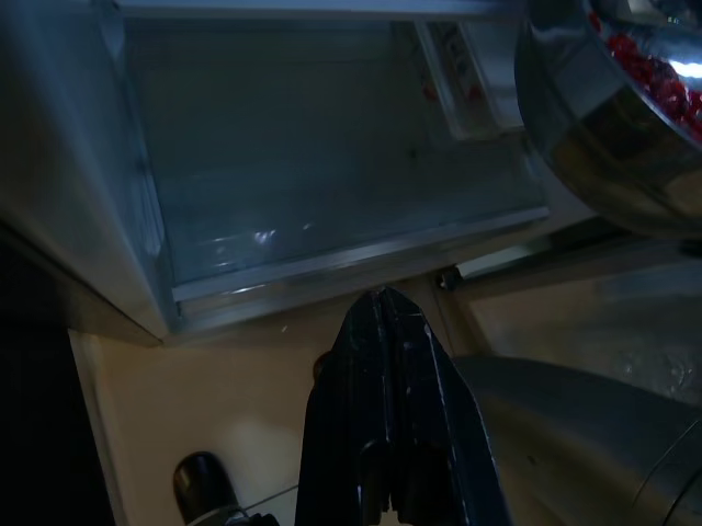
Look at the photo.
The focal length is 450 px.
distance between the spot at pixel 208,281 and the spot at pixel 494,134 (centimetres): 29.7
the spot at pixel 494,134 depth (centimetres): 41.3
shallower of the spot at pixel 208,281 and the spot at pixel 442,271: spot at pixel 208,281
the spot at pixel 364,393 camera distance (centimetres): 7.4
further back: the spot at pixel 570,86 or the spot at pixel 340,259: spot at pixel 340,259
